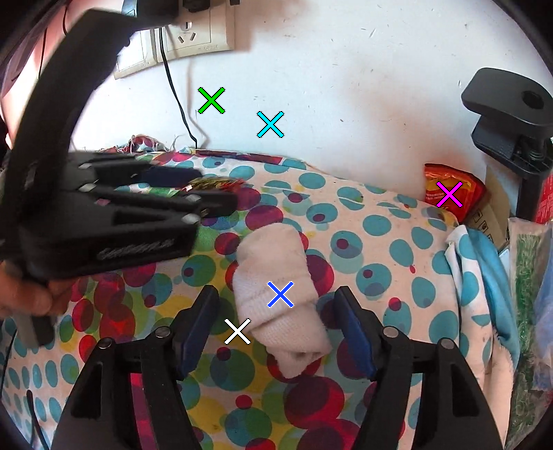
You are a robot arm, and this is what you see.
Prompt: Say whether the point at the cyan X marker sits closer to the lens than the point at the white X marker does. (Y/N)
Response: N

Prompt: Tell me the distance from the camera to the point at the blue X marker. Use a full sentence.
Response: By my estimate, the point at the blue X marker is 9.0 centimeters from the camera.

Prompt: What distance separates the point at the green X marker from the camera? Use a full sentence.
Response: Relative to the camera, the point at the green X marker sits at a depth of 18.2 centimeters.

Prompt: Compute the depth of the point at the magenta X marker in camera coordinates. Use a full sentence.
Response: The point at the magenta X marker sits 16.9 centimeters from the camera.

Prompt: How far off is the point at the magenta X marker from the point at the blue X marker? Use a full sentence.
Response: The point at the blue X marker and the point at the magenta X marker are 21.3 centimeters apart.

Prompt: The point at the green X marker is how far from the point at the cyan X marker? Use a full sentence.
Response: The distance separating the point at the cyan X marker and the point at the green X marker is roughly 7.0 centimeters.

